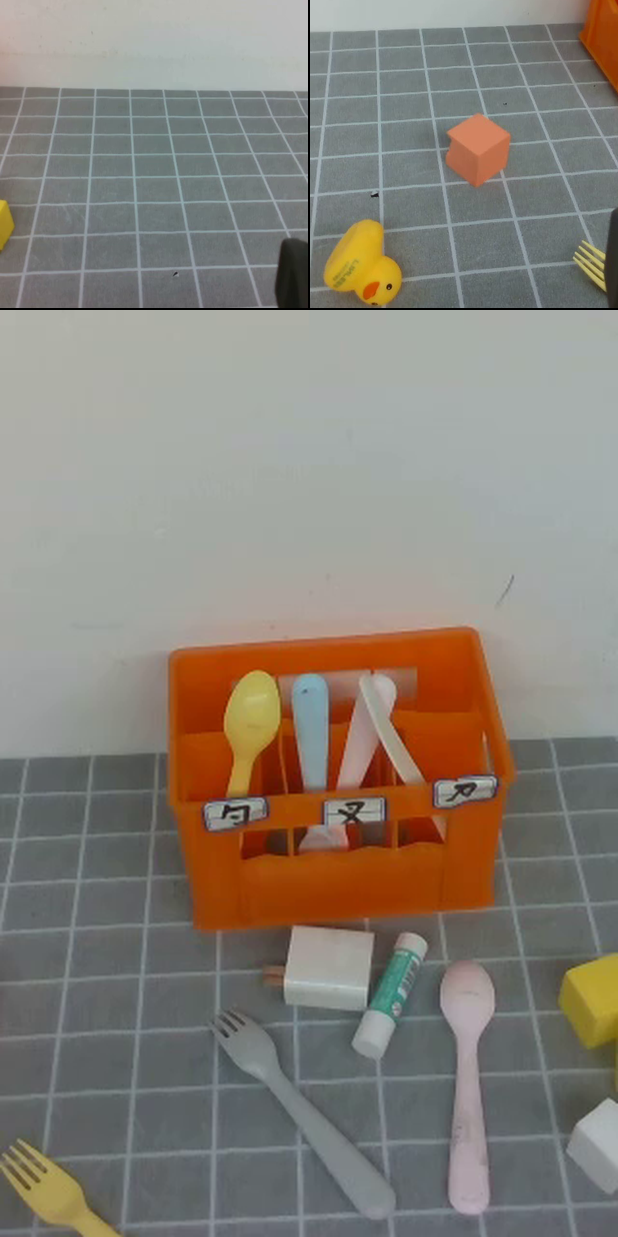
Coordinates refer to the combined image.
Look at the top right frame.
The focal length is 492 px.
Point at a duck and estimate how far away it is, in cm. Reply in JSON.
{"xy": [361, 274], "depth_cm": 30.6}
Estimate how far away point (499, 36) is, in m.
0.59
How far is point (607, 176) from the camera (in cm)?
42.0
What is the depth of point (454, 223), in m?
0.38
